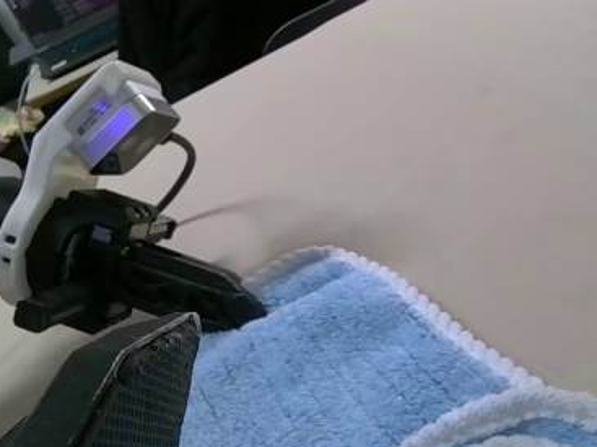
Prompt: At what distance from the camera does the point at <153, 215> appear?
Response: 12.6 in

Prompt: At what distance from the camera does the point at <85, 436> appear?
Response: 2.5 in

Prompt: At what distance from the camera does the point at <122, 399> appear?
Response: 2.9 in

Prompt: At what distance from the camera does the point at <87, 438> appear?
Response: 2.5 in

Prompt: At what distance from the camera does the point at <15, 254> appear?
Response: 10.6 in

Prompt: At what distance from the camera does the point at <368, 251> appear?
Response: 11.7 in

